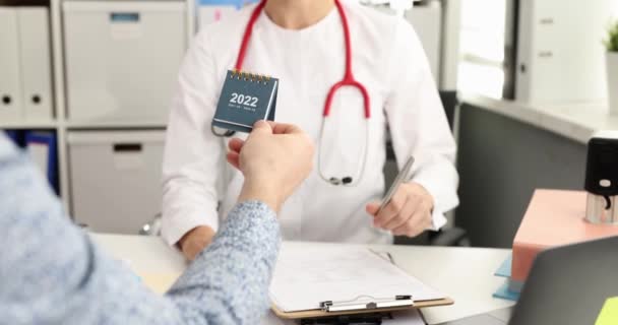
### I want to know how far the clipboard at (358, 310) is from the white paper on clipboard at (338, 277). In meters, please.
0.14

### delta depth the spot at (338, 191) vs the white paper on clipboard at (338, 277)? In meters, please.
0.39

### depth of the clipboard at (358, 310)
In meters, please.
1.50

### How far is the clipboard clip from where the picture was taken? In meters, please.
1.50

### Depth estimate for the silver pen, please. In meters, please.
1.70

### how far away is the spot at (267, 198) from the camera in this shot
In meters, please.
1.22

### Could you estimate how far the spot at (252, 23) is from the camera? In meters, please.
2.04

